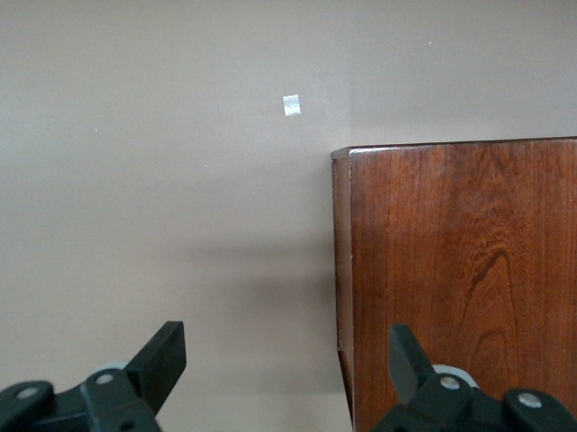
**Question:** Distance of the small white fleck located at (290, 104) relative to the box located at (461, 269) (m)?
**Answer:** approximately 0.343 m

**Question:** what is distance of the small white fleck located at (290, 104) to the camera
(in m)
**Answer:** approximately 0.543 m

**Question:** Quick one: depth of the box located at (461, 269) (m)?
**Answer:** approximately 0.364 m

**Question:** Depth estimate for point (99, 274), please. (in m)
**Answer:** approximately 0.595 m

